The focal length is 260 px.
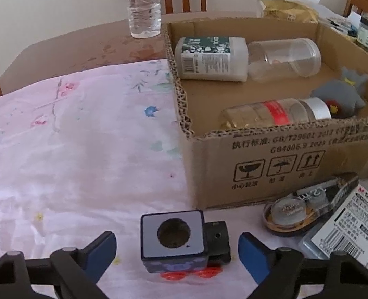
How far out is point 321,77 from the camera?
31.3 cm

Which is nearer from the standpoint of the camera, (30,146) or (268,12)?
(30,146)

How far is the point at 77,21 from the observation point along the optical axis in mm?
1067

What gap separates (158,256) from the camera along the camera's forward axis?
125mm

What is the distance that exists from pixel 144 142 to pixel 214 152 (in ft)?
0.378

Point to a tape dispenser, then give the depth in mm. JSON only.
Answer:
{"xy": [301, 207], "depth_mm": 162}

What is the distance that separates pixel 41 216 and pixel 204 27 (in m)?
0.299

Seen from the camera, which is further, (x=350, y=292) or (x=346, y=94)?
(x=346, y=94)

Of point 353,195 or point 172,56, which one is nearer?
point 353,195

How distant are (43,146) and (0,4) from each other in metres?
1.228

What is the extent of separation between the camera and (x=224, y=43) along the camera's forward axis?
0.278m

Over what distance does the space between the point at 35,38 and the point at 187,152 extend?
4.338 feet

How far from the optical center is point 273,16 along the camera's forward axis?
0.470 m

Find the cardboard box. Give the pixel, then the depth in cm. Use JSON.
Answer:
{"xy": [301, 155], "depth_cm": 15.6}

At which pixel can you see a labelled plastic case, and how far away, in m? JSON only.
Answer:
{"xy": [349, 226], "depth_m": 0.149}

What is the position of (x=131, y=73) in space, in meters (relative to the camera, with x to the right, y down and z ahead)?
(-0.072, -0.107, 0.342)

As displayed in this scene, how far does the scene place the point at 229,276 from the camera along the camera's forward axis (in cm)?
15.2

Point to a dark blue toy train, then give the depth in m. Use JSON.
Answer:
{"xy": [181, 243], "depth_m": 0.133}

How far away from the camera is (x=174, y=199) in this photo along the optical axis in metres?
0.196

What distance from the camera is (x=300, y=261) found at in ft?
0.267

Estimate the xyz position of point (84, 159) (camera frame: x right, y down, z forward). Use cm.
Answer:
(-9.4, 0.9, 22.8)
